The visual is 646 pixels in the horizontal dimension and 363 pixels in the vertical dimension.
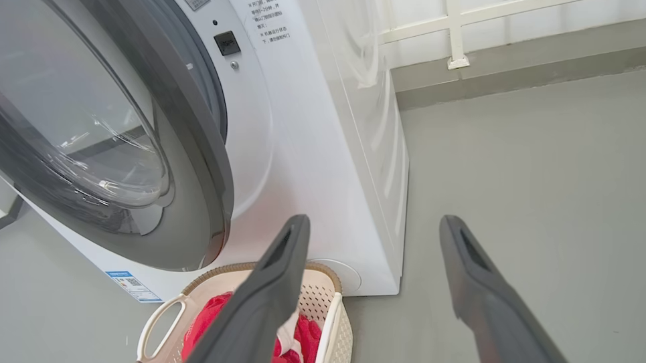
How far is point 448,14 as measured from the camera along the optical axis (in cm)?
111.1

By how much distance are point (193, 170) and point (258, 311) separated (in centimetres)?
26.7

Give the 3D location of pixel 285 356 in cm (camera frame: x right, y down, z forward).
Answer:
(-5.2, 24.3, 45.7)

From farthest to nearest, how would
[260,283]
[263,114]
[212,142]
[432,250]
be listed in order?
[432,250]
[263,114]
[212,142]
[260,283]

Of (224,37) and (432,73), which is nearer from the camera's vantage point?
(224,37)

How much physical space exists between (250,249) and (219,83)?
27.7 cm

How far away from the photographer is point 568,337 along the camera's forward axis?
16.35 inches

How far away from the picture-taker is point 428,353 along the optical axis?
47.7 cm

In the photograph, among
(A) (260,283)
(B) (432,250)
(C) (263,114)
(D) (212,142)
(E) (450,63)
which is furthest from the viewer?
(E) (450,63)

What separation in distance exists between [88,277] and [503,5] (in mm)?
1550

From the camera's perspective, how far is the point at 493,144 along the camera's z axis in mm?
857

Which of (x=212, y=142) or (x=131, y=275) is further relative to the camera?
(x=131, y=275)

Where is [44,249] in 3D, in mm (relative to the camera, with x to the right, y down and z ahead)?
(-996, 247, 1282)

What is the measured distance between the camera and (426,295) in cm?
55.8

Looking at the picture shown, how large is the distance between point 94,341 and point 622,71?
5.236 ft

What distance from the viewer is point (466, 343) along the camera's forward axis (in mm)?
465

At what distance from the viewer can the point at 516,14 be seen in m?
1.128

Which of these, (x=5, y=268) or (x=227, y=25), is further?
(x=5, y=268)

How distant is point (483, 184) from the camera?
2.424 ft

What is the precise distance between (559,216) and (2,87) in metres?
0.899

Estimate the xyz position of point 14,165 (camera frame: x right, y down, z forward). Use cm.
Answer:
(-44.4, -2.2, 52.2)

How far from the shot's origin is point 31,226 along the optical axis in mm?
1527

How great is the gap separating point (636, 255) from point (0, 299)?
1656 mm
